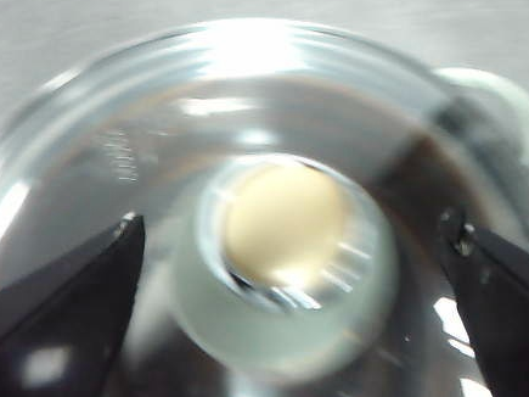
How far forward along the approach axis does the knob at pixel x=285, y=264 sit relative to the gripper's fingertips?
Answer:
1.1 centimeters from the fingertips.
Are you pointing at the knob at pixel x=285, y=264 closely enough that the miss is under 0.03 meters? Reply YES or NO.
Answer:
YES
